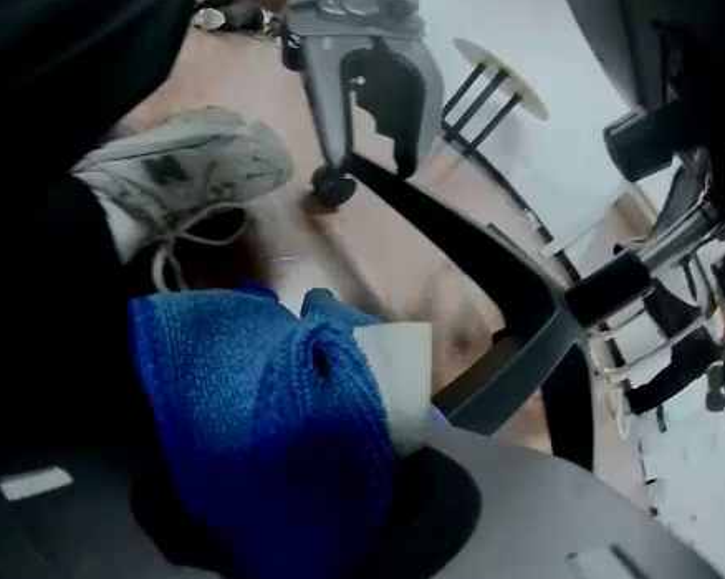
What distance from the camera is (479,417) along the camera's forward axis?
13.9 cm

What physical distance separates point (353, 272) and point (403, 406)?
0.861 feet

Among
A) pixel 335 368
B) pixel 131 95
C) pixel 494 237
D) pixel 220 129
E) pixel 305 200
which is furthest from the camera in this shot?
pixel 305 200

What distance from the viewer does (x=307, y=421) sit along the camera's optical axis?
0.206ft

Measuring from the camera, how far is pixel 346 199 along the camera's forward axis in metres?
0.376

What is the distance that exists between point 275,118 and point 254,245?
1.200 ft

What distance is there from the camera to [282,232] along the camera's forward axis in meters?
0.296

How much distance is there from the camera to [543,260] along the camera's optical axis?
145.9 cm

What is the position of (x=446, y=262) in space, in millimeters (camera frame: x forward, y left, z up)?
(494, -165, 53)

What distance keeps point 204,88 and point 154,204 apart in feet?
1.586

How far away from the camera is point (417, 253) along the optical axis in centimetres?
45.0

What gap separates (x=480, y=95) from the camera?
5.407 ft

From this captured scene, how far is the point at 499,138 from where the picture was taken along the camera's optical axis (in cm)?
207.5

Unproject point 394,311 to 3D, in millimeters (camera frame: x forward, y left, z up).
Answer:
(331, -43, -29)

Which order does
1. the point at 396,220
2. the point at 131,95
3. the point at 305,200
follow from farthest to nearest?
the point at 396,220 > the point at 305,200 > the point at 131,95

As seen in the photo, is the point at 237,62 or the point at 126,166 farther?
the point at 237,62

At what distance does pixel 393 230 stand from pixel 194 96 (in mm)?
477

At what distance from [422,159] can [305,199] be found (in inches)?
8.88

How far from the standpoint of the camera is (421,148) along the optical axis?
6.68 inches

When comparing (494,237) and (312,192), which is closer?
(494,237)

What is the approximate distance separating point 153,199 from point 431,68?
0.229 meters

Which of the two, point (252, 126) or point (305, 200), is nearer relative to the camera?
point (252, 126)

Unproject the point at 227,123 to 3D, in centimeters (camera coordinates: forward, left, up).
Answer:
(17.4, 11.3, 14.9)
